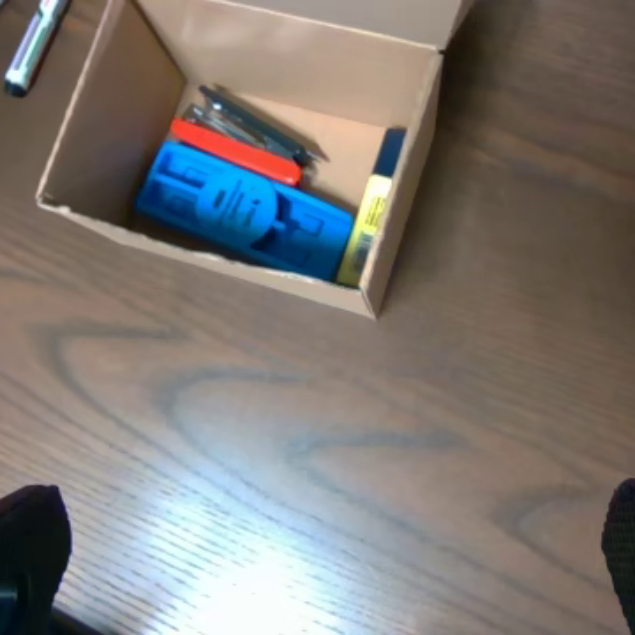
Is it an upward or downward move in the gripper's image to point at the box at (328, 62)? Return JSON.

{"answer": "up"}

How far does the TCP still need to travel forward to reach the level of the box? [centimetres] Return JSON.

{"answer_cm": 30}

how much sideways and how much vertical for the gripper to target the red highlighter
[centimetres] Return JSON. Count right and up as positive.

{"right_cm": -5, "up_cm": 1}

